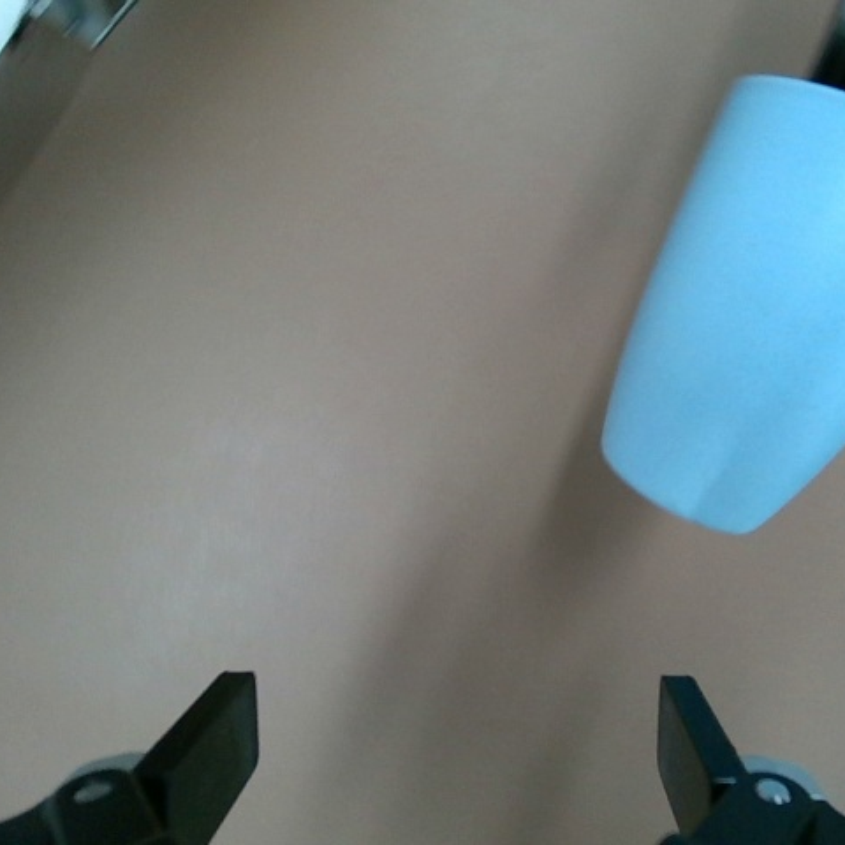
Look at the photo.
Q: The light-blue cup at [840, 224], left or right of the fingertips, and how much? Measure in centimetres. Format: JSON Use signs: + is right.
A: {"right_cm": 12.4}
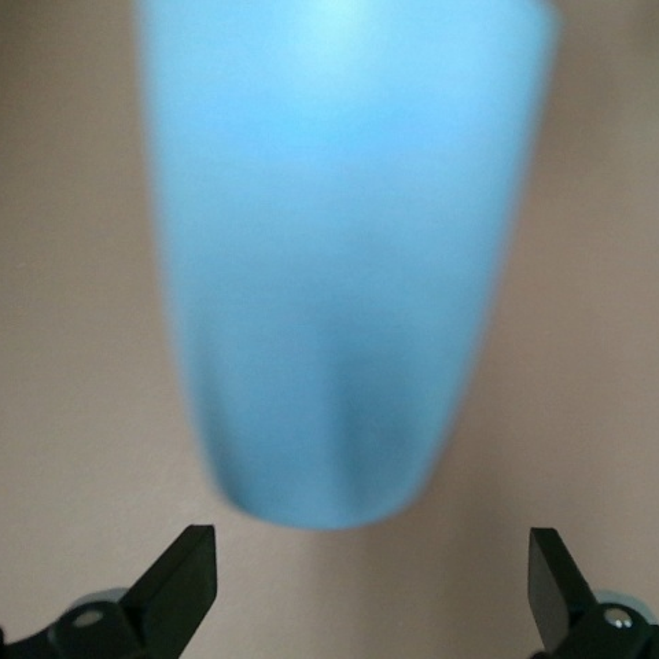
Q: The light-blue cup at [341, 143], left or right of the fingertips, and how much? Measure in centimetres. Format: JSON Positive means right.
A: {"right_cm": -3.0}
